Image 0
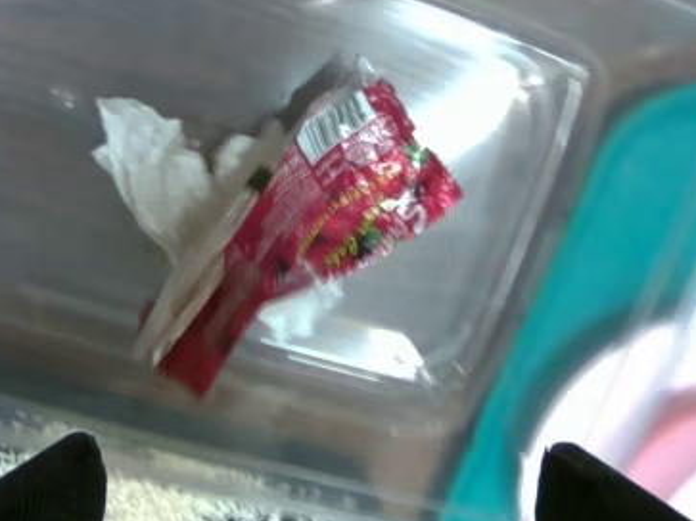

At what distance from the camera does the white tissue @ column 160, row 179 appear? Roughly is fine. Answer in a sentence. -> The distance between the camera and the white tissue @ column 160, row 179 comes out to 249mm.
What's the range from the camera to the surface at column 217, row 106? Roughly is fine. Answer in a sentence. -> The camera is separated from the surface at column 217, row 106 by 253mm.
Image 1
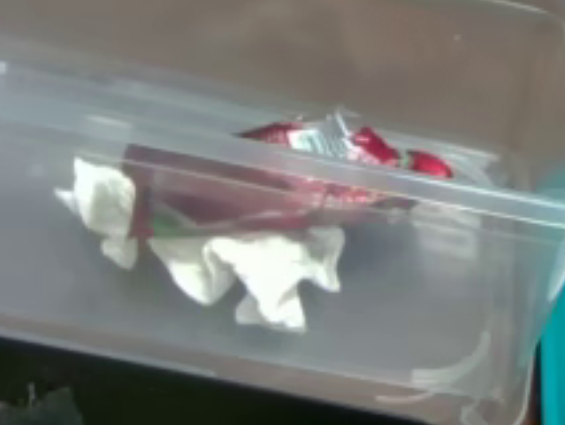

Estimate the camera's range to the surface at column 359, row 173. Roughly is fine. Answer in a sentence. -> The camera sees the surface at column 359, row 173 at a depth of 247mm.
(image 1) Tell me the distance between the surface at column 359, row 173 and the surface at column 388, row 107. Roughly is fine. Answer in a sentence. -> The straight-line distance between the surface at column 359, row 173 and the surface at column 388, row 107 is 192mm.
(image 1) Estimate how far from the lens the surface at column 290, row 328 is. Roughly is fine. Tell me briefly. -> The surface at column 290, row 328 sits 321mm from the camera.
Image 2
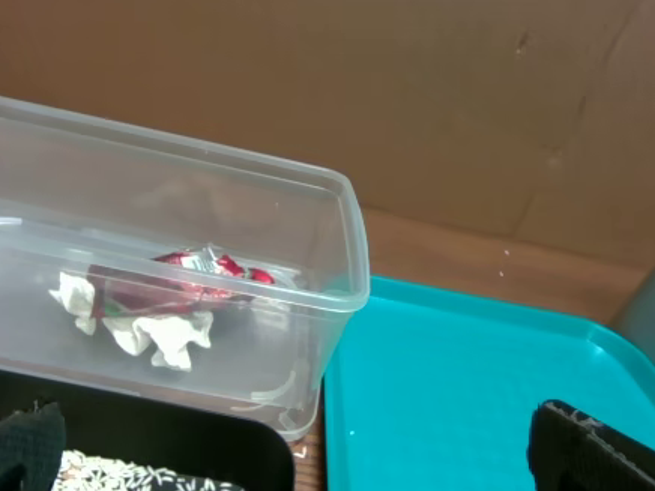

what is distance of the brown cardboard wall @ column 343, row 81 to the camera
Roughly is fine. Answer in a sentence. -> Along the camera's viewing axis, the brown cardboard wall @ column 343, row 81 is 562mm out.
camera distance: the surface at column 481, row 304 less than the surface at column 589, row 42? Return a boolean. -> true
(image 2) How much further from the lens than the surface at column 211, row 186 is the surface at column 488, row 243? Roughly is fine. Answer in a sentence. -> Taking the surface at column 211, row 186 as the reference, the surface at column 488, row 243 is farther away by 231mm.
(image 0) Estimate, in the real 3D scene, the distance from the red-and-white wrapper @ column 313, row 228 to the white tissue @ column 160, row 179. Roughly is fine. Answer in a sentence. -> Between the red-and-white wrapper @ column 313, row 228 and the white tissue @ column 160, row 179, the distance is 72mm.
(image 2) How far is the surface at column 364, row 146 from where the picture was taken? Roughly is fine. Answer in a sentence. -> The surface at column 364, row 146 has a depth from the camera of 601mm.
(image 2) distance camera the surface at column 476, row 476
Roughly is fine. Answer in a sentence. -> From where the picture was taken, the surface at column 476, row 476 is about 309mm away.
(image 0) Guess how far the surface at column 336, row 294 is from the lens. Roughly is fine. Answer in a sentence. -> In camera coordinates, the surface at column 336, row 294 has a depth of 277mm.
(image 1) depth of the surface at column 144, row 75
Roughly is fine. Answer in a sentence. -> Along the camera's viewing axis, the surface at column 144, row 75 is 454mm out.
